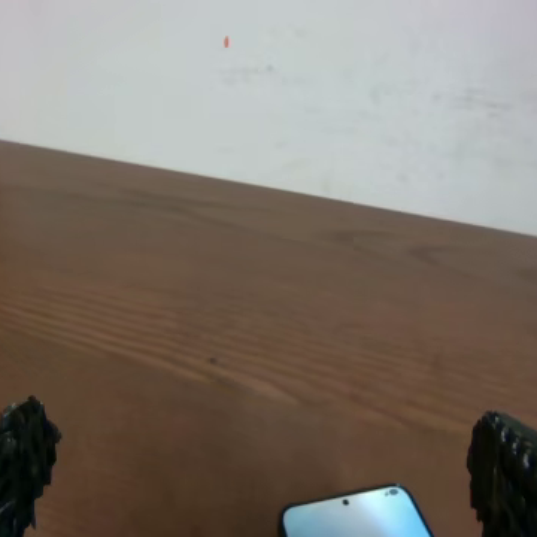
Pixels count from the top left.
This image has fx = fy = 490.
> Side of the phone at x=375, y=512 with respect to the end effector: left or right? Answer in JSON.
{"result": "right"}
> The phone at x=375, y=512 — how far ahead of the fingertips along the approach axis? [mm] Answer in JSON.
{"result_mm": 97}
